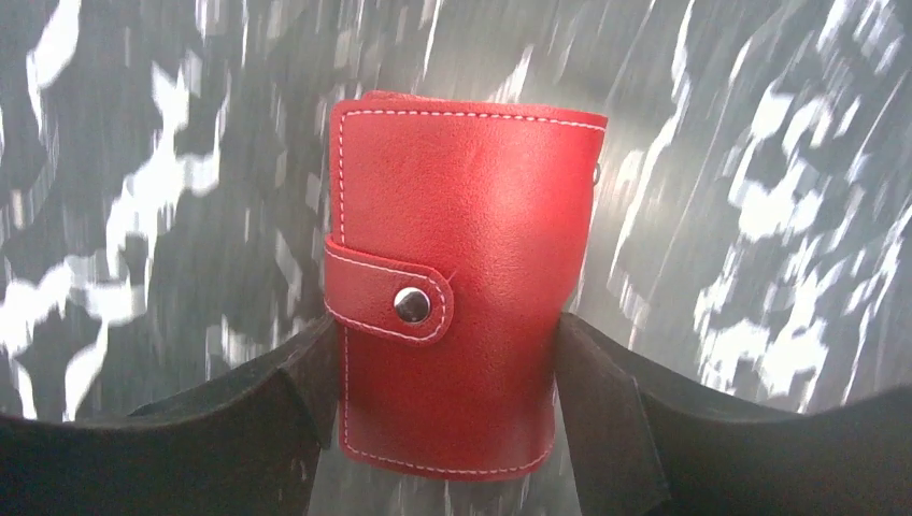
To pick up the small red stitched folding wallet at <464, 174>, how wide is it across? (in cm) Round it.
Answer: Approx. 7 centimetres
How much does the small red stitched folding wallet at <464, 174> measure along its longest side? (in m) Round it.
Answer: Approx. 0.10 metres
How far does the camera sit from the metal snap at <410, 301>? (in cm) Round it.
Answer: Approx. 11 centimetres
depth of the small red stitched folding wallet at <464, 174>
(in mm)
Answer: Approx. 109 millimetres
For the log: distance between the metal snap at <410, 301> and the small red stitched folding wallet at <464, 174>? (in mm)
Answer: Approx. 33 millimetres
